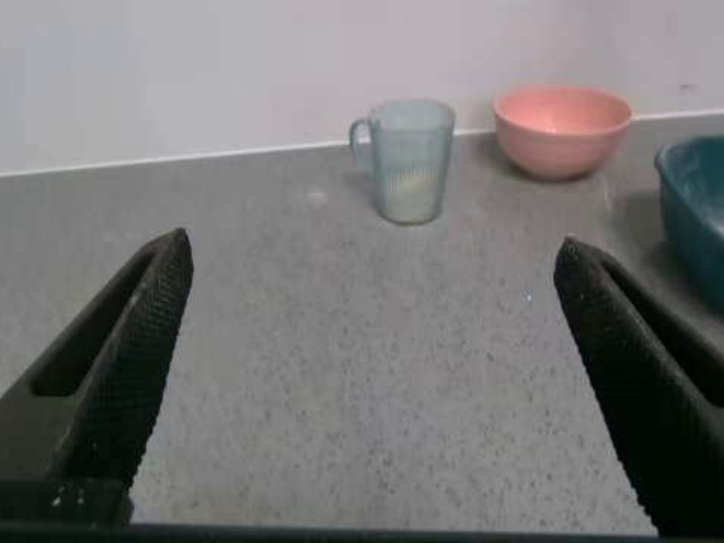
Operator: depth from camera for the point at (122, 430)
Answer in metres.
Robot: approximately 0.080 m
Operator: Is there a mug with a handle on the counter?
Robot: Yes, there is a mug with a handle on the counter.
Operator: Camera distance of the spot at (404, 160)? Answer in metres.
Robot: approximately 0.472 m
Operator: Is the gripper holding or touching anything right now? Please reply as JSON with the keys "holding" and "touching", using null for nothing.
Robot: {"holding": null, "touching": null}
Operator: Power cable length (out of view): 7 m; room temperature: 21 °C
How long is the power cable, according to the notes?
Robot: The power cable is 7 m long.
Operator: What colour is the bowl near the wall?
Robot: Pink, or salmon pink
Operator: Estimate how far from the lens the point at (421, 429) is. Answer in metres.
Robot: approximately 0.332 m
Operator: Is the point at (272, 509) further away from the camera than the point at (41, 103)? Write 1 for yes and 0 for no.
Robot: 0
